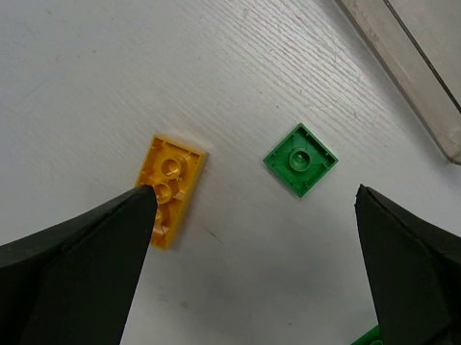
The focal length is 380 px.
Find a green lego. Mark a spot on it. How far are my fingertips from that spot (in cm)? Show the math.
Where the fingertips would meet: pixel (254, 195), depth ≈ 14.9 cm
Green lego: pixel (299, 160), depth ≈ 22.6 cm
Ahead = object depth − fingertip depth = 22.6 − 14.9 = 7.7 cm
Right of the fingertips ≈ 2.4 cm
Down from the fingertips ≈ -1.3 cm
Straight-line distance = √(ahead² + right² + down²) = √(7.7² + 2.4² + (-1.3)²) = 8.2 cm
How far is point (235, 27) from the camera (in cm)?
23.7
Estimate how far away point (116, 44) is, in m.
0.240
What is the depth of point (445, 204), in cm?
24.1
